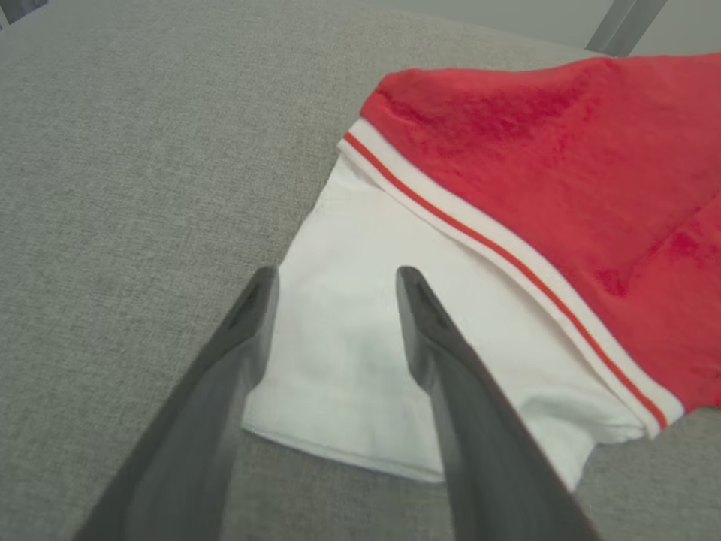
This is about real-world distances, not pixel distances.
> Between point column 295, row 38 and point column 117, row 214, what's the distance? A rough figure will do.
177 millimeters
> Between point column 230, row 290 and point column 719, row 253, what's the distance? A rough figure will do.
200 millimeters
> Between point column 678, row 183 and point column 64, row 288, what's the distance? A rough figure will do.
246 millimeters
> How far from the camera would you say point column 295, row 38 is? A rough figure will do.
240 millimeters
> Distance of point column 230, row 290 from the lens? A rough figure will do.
133 millimeters
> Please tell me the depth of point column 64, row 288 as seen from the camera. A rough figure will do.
122 millimeters
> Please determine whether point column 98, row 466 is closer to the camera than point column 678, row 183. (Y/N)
Y
